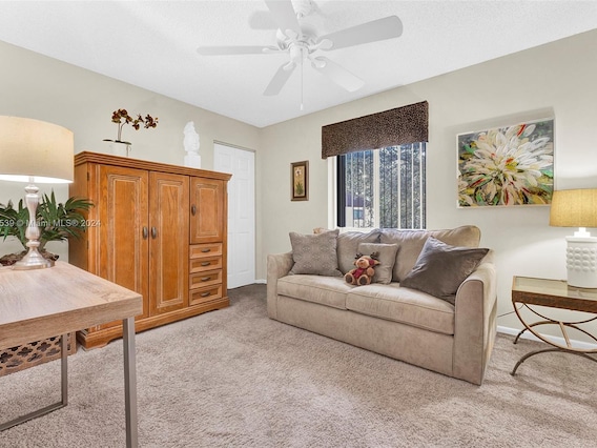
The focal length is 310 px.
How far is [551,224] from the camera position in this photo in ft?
7.02

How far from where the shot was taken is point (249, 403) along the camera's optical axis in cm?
173

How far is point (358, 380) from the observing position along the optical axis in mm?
1959

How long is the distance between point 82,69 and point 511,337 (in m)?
4.61

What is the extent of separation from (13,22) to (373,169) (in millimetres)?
3418

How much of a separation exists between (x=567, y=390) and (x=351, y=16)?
110 inches

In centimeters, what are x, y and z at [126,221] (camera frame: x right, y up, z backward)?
(-147, 2, -267)

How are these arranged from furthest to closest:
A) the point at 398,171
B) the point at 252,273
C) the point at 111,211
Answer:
the point at 252,273
the point at 398,171
the point at 111,211

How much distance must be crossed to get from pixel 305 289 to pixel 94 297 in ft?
6.22

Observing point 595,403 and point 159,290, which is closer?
point 595,403

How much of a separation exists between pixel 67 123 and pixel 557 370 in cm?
440

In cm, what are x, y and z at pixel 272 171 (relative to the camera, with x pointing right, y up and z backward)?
(-39, 79, -467)

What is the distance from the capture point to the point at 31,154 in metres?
1.51

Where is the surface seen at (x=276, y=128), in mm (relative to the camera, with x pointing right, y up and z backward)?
(-317, 1411, -4587)

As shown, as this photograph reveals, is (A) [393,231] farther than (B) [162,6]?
Yes

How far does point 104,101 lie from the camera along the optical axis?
3108 millimetres

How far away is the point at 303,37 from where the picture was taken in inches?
82.4

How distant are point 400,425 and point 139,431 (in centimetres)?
130

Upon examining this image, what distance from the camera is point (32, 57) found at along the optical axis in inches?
106

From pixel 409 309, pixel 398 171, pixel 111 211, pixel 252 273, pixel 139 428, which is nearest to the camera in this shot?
pixel 139 428

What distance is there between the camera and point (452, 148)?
9.93ft

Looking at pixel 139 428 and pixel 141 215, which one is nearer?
pixel 139 428

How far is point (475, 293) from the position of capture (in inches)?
73.7
